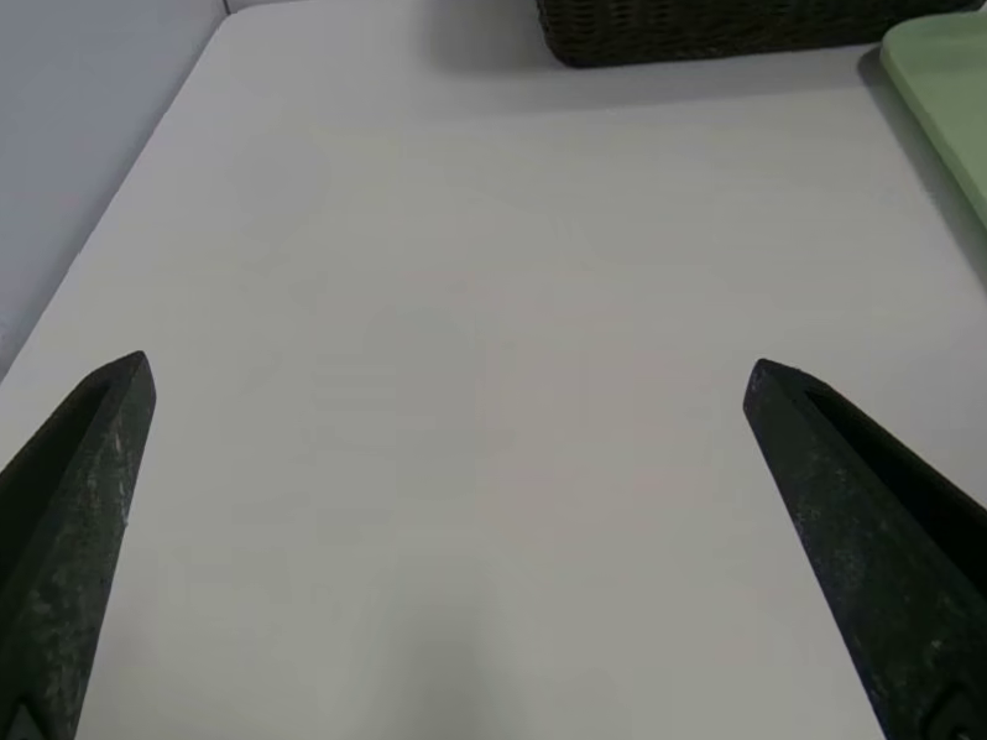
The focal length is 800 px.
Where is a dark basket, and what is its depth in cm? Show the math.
Location: (635, 8)
Endpoints: (539, 10), (962, 10)
Size in the image = 962 − 539 = 423 px
Physical size ≈ 22.8 cm
Distance from the camera = focal length × physical size / size in the image = 800 × 22.8 / 423 = 43.1 cm
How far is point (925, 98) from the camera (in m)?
0.398
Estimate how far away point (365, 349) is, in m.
0.342
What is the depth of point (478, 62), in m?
0.514
